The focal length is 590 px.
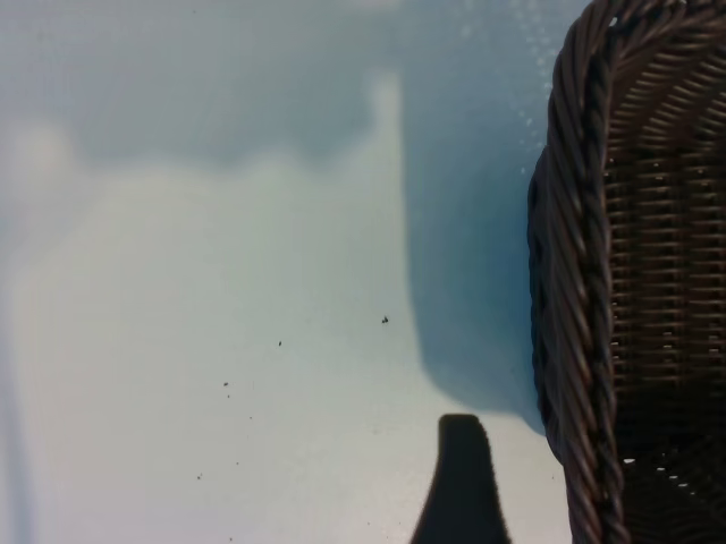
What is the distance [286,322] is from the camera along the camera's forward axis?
0.777 feet

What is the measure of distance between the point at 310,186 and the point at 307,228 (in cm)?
1.7

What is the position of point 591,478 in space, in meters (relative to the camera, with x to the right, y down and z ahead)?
(0.069, 0.069, 0.184)

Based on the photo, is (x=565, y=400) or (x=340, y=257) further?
(x=340, y=257)

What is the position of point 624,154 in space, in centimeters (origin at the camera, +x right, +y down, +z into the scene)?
(10.7, -4.3, 24.8)

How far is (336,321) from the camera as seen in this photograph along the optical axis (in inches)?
9.50

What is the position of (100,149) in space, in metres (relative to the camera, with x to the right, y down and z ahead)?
(-0.102, -0.041, 0.223)

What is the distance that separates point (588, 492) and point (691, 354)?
11.2 centimetres

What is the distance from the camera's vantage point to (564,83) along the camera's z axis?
167mm

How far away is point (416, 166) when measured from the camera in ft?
0.805

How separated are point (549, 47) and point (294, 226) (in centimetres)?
13.5

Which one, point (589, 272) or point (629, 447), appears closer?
point (589, 272)

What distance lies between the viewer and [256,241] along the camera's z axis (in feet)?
0.767

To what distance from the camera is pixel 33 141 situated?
0.726 ft

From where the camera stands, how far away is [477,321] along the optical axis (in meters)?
0.253

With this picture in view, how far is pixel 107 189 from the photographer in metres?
0.224

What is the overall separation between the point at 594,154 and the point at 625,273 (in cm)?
10.7

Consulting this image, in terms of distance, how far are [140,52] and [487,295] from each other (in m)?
0.170

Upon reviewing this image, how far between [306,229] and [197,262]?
4.4 centimetres

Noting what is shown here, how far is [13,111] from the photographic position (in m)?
0.220

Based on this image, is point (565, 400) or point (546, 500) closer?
point (565, 400)
